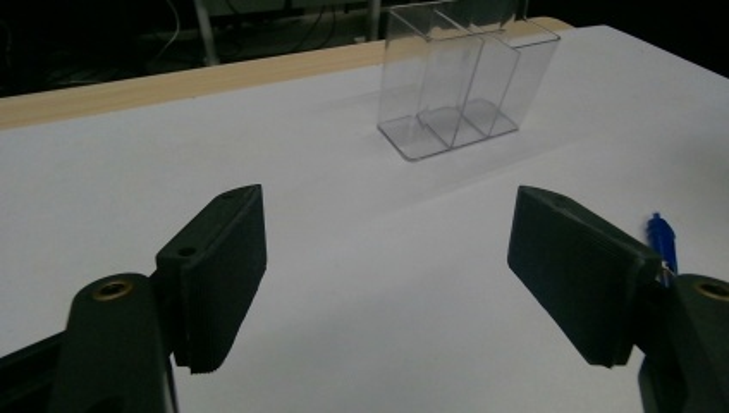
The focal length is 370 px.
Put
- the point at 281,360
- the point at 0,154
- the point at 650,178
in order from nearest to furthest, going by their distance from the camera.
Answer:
the point at 281,360 → the point at 0,154 → the point at 650,178

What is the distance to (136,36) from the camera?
1.400 metres

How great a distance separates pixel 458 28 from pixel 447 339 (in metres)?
0.236

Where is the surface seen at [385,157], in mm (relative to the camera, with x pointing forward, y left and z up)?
(313, -18, 41)

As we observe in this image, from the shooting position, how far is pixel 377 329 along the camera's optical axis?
210 mm

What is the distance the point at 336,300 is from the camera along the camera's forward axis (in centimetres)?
22.1

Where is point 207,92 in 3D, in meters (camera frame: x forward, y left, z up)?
(0.402, 0.171, 0.124)

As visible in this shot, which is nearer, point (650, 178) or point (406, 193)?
point (406, 193)

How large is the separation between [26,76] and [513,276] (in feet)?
5.782

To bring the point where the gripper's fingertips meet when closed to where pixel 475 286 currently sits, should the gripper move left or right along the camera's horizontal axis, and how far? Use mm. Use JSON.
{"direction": "right", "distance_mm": 59}

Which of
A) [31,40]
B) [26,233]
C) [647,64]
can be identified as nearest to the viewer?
[26,233]

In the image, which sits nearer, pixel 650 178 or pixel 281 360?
pixel 281 360

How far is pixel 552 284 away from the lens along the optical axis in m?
0.089

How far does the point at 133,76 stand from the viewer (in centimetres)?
145.5

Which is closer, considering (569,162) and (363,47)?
(569,162)

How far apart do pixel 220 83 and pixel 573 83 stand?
0.400 metres

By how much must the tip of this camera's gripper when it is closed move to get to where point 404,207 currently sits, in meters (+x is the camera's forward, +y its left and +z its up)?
(0.162, -0.020, 0.007)

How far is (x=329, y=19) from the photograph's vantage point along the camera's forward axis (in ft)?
6.579

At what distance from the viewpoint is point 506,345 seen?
0.681 feet

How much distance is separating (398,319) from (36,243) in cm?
23.0

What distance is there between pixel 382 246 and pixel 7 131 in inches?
12.62

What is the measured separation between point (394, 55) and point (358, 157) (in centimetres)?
8.3

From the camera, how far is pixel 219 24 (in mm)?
1773

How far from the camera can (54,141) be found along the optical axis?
299 mm

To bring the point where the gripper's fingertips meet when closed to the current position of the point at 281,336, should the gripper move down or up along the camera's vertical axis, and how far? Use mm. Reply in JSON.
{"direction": "down", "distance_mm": 63}

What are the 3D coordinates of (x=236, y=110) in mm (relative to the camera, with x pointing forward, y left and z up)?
(345, 119, 89)

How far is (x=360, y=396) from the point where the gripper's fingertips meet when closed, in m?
0.114
